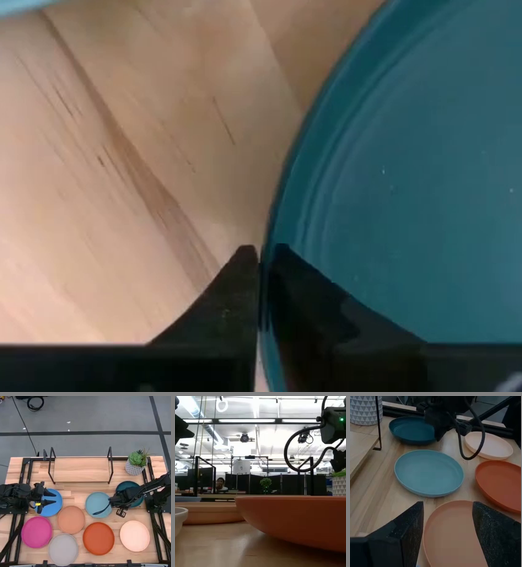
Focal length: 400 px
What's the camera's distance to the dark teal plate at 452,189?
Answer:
about 12.8 centimetres
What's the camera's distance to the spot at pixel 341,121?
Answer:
about 11.3 centimetres
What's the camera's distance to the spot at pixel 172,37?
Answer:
about 10.8 centimetres
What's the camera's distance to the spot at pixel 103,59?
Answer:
about 10.6 centimetres
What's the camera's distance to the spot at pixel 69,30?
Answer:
about 10.1 centimetres
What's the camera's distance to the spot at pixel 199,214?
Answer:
about 13.1 centimetres
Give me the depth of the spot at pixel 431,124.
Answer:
about 11.9 centimetres
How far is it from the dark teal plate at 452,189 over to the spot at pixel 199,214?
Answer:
about 8.0 centimetres
